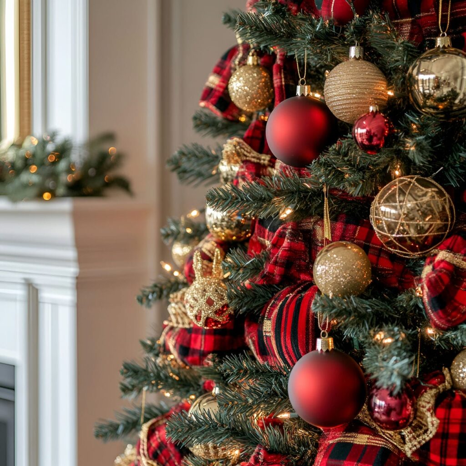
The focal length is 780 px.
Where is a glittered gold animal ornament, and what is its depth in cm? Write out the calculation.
Position in the image: (208, 295)
Edge pixels: (198, 251), (210, 327)
Span in the image = √((210 - 198)² + (327 - 251)²) = 77 px
True span ≈ 9.2 cm
Depth = focal length × true span / span in the image = 780 × 9.2 / 77 = 93.2 cm
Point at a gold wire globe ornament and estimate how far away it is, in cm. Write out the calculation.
Position in the image: (412, 215)
Edge pixels: (374, 230), (451, 200)
Span in the image = √((451 - 374)² + (230 - 200)²) = 83 px
True span ≈ 7.9 cm
Depth = focal length × true span / span in the image = 780 × 7.9 / 83 = 74.2 cm
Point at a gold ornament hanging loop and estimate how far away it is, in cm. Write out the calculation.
Position in the image: (306, 66)
Edge pixels: (302, 85), (305, 49)
Span in the image = √((305 - 302)² + (85 - 49)²) = 36 px
True span ≈ 4.1 cm
Depth = focal length × true span / span in the image = 780 × 4.1 / 36 = 88.8 cm
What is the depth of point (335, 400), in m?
0.748
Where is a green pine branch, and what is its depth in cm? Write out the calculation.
Position in the image: (127, 422)
Edge pixels: (94, 436), (166, 405)
Span in the image = √((166 - 94)² + (436 - 405)²) = 78 px
True span ≈ 11.3 cm
Depth = focal length × true span / span in the image = 780 × 11.3 / 78 = 113.0 cm
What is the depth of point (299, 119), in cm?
80.8
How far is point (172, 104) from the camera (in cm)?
142.9
